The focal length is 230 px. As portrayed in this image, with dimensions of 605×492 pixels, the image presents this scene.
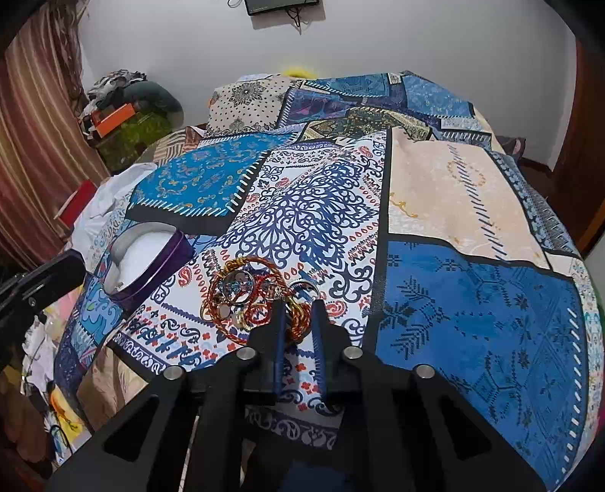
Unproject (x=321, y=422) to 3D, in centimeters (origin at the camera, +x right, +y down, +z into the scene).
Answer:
(0.8, 6.7, 7.1)

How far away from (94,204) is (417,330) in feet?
3.25

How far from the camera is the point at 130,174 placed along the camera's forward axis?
764mm

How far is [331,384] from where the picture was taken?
66mm

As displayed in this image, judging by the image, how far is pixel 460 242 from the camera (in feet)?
0.49

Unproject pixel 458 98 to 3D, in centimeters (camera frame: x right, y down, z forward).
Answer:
(46.0, -43.2, 47.2)

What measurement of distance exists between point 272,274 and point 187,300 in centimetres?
6.2

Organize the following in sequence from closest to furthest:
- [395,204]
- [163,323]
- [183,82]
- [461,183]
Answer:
[163,323] < [395,204] < [461,183] < [183,82]

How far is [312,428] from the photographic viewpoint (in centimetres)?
6.9

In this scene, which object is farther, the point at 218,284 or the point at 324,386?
the point at 218,284

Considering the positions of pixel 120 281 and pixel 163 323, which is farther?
pixel 120 281

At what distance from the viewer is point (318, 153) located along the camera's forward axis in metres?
0.29

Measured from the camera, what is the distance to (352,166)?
0.20 meters

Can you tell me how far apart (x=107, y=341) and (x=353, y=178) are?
24.1 centimetres

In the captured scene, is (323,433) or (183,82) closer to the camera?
(323,433)

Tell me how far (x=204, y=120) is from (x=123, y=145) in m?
0.62

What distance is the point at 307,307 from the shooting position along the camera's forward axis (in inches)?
4.93

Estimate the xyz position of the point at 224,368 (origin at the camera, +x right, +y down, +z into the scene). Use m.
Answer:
(-0.026, 0.041, 0.068)

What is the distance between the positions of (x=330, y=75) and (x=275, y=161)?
4.114 feet

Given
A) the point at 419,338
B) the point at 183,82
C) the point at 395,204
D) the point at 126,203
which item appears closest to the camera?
the point at 419,338

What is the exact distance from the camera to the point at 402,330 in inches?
3.93

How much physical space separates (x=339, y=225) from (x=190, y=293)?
0.375 feet

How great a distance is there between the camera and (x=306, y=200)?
179 mm
